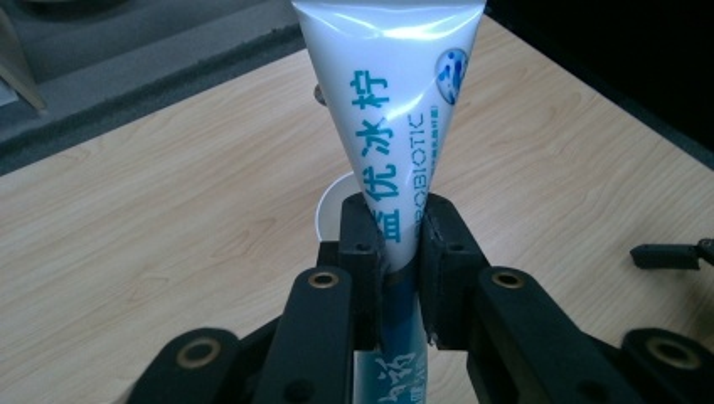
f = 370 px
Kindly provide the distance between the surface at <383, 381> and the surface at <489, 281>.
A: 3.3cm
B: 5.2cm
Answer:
B
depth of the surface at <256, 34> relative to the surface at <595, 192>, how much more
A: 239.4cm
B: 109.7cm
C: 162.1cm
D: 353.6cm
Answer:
B
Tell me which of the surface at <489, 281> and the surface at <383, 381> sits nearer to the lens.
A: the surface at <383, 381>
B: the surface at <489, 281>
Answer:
B
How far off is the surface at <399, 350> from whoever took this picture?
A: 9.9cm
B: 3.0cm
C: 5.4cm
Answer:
A
